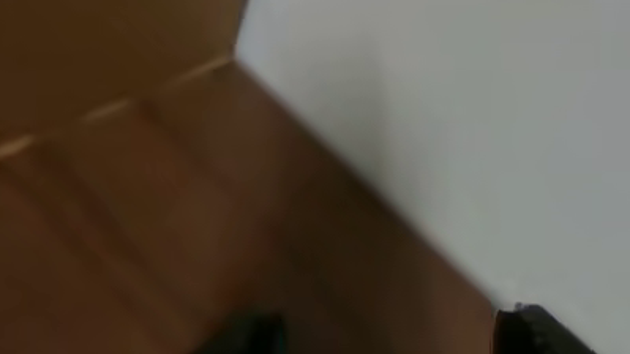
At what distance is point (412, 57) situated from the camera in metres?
0.277

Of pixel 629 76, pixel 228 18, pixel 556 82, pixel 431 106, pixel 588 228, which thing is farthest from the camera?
pixel 228 18

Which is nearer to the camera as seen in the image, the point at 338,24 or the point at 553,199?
the point at 553,199

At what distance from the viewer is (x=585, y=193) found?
24.7 cm

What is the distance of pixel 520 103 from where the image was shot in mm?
247

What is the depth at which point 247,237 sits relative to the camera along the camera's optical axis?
0.299m

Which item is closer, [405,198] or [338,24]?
[338,24]

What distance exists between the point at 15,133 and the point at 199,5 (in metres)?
0.115

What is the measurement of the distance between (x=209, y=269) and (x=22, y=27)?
139 mm

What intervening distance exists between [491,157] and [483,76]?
1.87 inches

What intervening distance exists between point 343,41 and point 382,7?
3.8 centimetres

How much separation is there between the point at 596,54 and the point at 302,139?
0.196 meters

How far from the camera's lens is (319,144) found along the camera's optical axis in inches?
13.98

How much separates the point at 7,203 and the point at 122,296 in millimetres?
71

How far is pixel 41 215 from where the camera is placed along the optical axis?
0.271 metres

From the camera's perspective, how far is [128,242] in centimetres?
27.6

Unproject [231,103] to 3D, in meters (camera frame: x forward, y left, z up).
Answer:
(0.349, 0.054, 0.049)

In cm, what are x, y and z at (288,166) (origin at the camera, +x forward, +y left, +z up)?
(33.6, 1.6, 0.7)

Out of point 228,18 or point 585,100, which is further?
point 228,18

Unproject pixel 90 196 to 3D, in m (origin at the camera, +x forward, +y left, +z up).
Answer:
(0.283, 0.113, -0.010)

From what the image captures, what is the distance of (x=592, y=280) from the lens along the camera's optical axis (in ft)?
0.884

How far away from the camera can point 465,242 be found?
0.321 meters

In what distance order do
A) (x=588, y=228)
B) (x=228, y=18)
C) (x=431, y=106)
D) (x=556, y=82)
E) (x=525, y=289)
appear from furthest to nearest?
1. (x=228, y=18)
2. (x=525, y=289)
3. (x=431, y=106)
4. (x=588, y=228)
5. (x=556, y=82)
